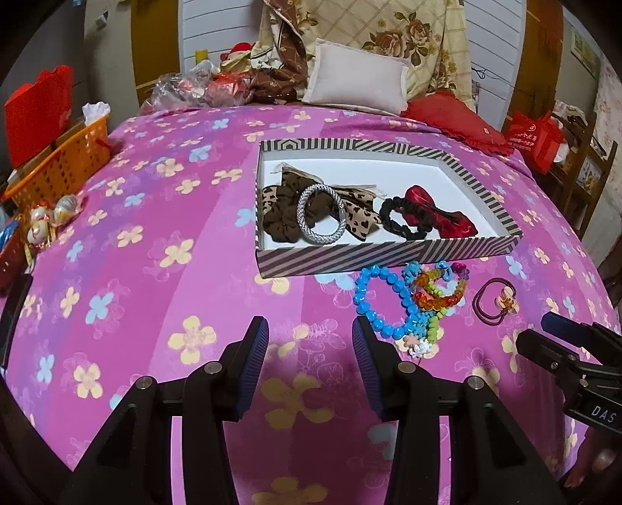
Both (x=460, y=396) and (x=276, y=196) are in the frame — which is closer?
(x=460, y=396)

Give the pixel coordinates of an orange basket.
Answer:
[62,167]

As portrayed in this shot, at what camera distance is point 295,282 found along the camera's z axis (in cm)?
20.2

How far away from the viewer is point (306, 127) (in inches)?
16.64

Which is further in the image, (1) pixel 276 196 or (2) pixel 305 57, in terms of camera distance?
(2) pixel 305 57

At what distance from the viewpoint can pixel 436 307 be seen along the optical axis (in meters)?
0.179

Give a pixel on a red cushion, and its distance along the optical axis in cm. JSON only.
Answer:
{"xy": [447, 114], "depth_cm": 58.7}

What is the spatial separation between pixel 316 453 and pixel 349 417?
0.034 meters

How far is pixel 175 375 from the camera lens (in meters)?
0.140

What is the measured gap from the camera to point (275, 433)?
12.4cm

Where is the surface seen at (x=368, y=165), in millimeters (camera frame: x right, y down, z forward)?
(89, -150, 348)

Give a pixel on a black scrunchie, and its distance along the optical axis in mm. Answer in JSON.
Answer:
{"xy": [404, 219], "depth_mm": 265}

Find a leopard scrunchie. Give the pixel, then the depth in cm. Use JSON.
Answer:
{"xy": [280, 217], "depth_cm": 22.7}

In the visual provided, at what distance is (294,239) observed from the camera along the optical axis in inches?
8.84

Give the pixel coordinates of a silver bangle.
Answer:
(320, 213)

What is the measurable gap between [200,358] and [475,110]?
4.554ft

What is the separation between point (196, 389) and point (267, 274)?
0.138 m

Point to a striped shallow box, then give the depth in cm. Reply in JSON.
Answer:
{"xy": [388, 254], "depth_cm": 19.9}

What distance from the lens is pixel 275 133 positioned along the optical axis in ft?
1.292

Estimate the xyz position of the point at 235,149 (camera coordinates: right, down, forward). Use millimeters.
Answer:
(-130, -192, 365)

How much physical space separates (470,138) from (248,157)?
0.659 m

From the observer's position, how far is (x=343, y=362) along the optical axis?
0.523ft

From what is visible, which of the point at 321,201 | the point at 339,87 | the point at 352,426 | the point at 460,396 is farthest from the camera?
the point at 339,87
